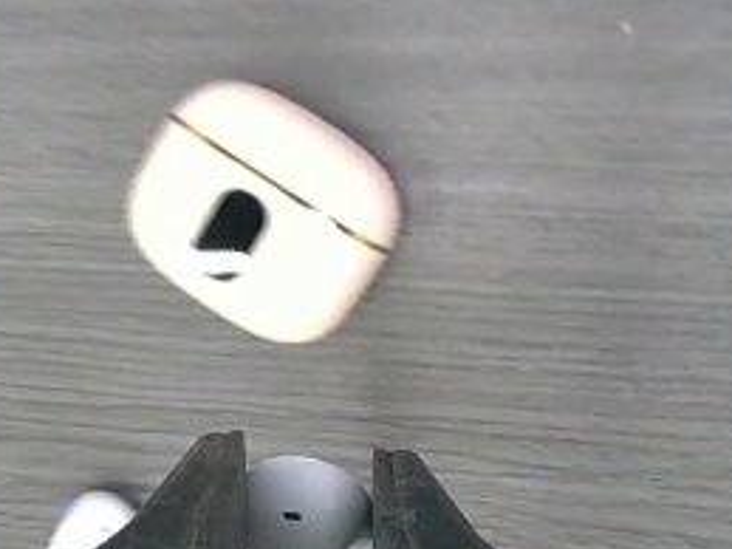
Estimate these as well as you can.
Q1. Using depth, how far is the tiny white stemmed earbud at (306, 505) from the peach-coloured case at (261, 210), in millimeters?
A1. Straight line: 84 mm.

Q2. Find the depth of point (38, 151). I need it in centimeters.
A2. Estimated at 25.4 cm.

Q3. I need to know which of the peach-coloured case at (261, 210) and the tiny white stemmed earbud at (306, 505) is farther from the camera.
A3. That would be the peach-coloured case.

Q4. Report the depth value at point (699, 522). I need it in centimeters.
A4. 22.5 cm from the camera.

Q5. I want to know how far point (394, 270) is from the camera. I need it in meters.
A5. I'd say 0.238 m.

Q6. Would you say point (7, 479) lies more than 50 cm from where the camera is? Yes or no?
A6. No

